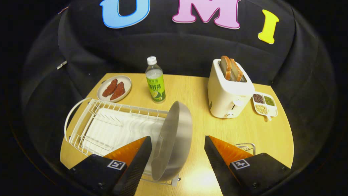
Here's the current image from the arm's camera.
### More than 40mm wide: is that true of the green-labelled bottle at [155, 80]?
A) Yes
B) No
A

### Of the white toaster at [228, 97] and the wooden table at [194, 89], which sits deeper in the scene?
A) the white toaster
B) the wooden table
B

